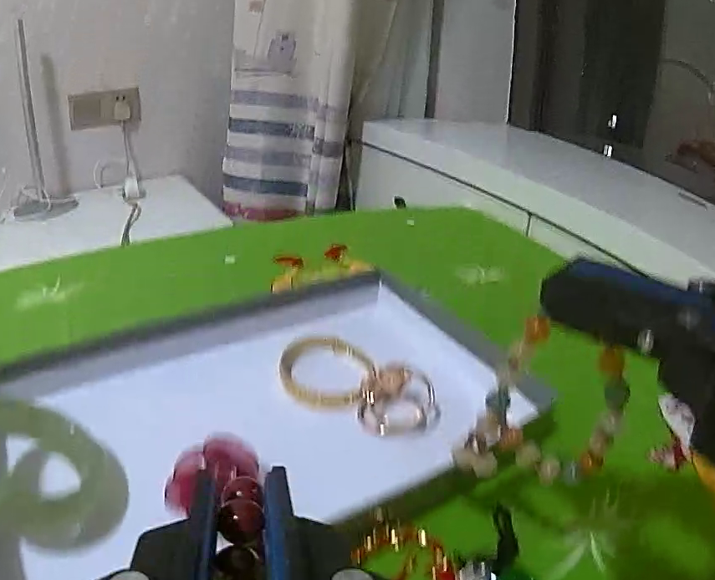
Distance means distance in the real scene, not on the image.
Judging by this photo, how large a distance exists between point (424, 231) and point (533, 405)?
31.3 cm

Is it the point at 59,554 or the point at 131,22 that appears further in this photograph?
the point at 131,22

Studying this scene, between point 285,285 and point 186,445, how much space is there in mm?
198

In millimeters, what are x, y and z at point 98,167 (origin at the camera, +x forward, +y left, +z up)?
(1146, 624, 324)

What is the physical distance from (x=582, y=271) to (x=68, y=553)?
0.228m

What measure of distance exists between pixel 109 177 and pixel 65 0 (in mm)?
479

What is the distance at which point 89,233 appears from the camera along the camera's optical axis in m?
0.891

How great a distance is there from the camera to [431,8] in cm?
87.1

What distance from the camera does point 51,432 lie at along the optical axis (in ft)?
0.705

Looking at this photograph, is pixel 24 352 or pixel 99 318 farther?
pixel 99 318

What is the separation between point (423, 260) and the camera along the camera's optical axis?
0.492 metres

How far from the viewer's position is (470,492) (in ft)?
0.798

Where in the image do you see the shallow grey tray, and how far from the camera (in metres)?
(420, 303), 0.360 metres

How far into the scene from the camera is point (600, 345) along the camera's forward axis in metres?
0.386

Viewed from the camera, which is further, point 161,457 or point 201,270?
point 201,270

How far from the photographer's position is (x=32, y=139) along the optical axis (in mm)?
1004

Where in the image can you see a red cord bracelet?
(411, 562)

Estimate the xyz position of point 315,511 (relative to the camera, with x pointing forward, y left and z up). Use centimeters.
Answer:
(22.1, 1.7, -10.0)

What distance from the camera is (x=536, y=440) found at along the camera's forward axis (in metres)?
0.275
